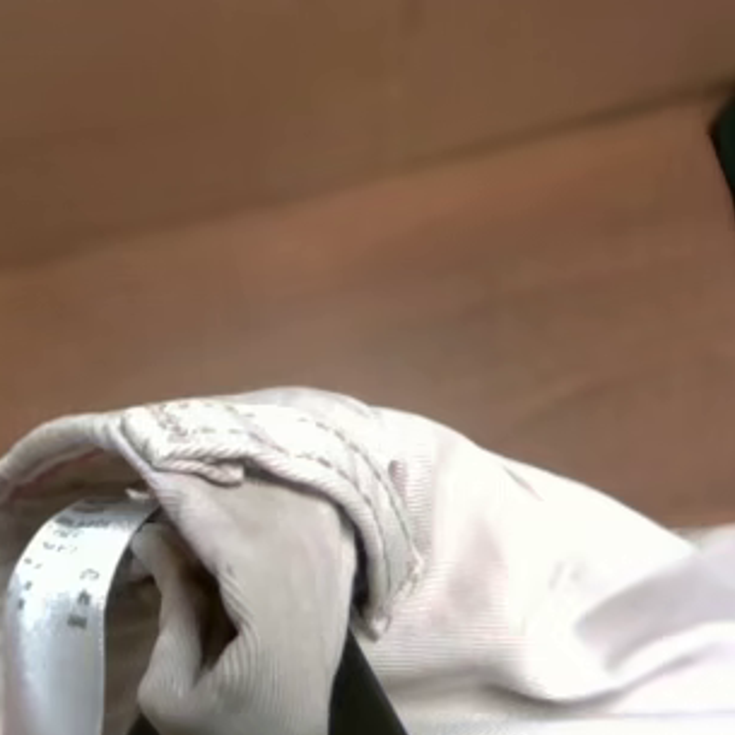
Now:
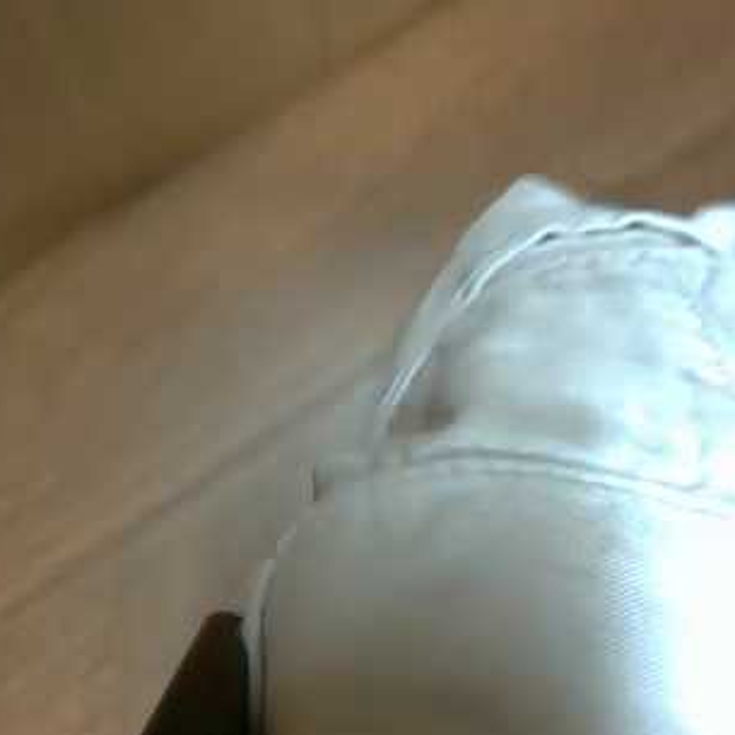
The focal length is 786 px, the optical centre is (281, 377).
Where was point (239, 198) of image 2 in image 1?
[296, 233]
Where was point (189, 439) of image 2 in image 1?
[219, 362]
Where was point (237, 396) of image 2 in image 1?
[258, 345]
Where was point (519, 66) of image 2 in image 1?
[495, 209]
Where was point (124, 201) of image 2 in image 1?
[222, 212]
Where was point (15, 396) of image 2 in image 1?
[114, 305]
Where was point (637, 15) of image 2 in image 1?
[576, 203]
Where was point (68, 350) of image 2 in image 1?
[157, 288]
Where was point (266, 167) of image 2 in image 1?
[318, 220]
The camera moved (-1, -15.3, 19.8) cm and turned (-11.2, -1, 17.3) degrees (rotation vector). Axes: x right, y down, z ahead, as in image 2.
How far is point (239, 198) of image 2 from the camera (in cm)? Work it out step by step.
Match in image 1: (296, 233)
Lens distortion: small
Corrected for the turn = (296, 233) rotated by (11.2, 1, -17.3) degrees = (241, 69)
Disparity in y = 69 - 198 = -129 px
Pixels from centre = 69 - 377 = -308 px
Depth = (focal length * move down - pixels from centre * move ahead) / disparity = (786 * (-15.3) - (-308) * 19.8) / (-129) = (-12025.8 - (-6098.4)) / (-129) = -5927.4 / (-129) = 45.9 cm
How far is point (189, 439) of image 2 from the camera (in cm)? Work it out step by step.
Match in image 1: (219, 362)
Lens distortion: small
Corrected for the turn = (219, 362) rotated by (11.2, 1, -17.3) degrees = (206, 226)
Disparity in y = 226 - 439 = -213 px
Pixels from centre = 226 - 377 = -151 px
Depth = (focal length * move down - pixels from centre * move ahead) / disparity = (786 * (-15.3) - (-151) * 19.8) / (-213) = (-12025.8 - (-2989.8)) / (-213) = -9036 / (-213) = 42.4 cm
